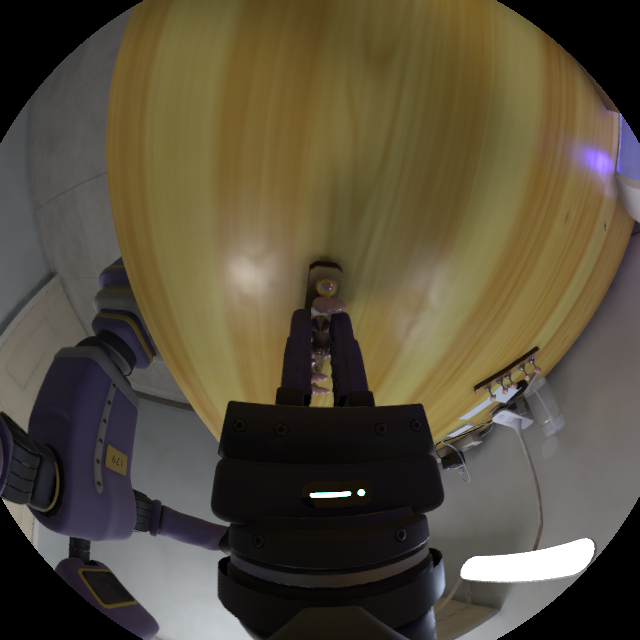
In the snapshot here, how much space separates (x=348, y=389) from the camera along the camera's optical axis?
0.281ft

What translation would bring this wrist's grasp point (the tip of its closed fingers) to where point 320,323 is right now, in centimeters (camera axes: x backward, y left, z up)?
(0.6, 0.0, -0.2)

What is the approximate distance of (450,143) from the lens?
0.248 feet

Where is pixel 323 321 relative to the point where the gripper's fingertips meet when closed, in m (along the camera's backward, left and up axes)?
(0.005, -0.002, 0.000)

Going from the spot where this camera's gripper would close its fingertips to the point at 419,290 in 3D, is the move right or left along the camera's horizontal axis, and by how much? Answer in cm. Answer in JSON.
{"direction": "right", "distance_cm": 6.8}

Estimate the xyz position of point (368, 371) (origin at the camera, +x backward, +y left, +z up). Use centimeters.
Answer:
(-19.5, -4.4, -4.7)

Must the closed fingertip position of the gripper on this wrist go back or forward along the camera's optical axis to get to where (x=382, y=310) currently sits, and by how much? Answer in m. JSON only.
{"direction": "forward", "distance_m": 0.019}

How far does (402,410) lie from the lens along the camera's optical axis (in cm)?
6.8

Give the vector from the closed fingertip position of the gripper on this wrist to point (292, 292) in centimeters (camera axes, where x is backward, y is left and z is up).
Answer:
(-0.7, 1.8, 1.8)

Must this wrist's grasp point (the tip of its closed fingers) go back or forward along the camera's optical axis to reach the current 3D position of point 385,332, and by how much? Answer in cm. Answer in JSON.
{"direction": "forward", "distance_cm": 3.3}

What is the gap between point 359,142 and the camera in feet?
0.266

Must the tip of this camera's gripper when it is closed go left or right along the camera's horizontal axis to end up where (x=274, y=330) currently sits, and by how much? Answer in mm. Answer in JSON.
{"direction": "left", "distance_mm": 33}

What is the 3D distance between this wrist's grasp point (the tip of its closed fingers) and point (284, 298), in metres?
0.029

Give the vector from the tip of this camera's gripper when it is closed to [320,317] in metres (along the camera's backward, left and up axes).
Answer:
(0.005, 0.000, 0.002)

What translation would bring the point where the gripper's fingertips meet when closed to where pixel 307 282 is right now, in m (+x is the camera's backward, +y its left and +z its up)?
(-0.003, 0.008, 0.023)

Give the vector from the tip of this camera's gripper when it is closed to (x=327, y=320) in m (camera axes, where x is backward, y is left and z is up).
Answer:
(0.004, -0.004, 0.000)

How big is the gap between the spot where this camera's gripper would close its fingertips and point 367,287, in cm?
3.7
